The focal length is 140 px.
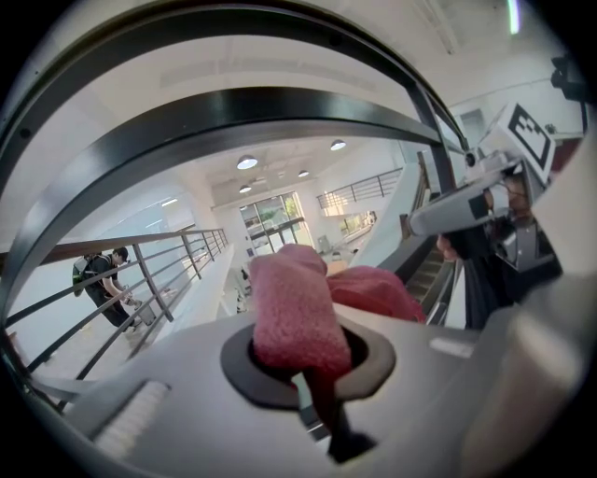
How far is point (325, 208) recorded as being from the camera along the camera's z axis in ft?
25.182

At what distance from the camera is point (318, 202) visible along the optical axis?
25.538 ft

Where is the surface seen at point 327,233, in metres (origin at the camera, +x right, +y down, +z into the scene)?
(1.613, 0.041, 7.959)

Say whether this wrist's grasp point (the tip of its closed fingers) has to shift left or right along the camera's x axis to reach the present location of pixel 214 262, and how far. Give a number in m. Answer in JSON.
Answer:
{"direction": "left", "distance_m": 2.123}

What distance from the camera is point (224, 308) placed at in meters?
2.042

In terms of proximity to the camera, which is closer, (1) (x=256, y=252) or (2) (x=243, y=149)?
(2) (x=243, y=149)

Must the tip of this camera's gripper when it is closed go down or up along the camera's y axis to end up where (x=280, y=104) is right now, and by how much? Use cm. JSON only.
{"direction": "up", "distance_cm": 14.2}

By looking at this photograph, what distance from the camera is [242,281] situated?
22.060 ft

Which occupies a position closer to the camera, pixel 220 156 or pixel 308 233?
pixel 220 156

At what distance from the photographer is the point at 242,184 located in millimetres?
6254

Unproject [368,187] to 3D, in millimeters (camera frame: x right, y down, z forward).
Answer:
(2684, -1787, 4998)

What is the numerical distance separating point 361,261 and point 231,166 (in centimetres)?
542.8

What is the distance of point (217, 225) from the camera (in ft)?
20.141

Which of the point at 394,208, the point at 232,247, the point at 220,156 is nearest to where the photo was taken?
the point at 394,208

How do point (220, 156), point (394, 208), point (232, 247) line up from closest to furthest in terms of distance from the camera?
1. point (394, 208)
2. point (220, 156)
3. point (232, 247)

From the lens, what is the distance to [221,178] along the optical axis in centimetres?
535.8

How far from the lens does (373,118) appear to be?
114mm

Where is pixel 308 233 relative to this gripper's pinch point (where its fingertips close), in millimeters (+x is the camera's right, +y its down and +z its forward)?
(474, -13, 7808)

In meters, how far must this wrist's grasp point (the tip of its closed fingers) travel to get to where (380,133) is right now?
0.211

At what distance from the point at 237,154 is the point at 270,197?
3149 mm

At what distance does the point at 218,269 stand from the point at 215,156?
353.2 centimetres

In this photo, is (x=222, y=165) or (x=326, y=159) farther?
(x=326, y=159)

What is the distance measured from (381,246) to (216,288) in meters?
3.017

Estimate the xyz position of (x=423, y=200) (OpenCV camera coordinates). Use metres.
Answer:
(3.185, -0.844, 2.866)

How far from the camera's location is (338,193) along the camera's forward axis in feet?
21.535

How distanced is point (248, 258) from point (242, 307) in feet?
11.108

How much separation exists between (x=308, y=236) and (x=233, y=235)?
4.010 m
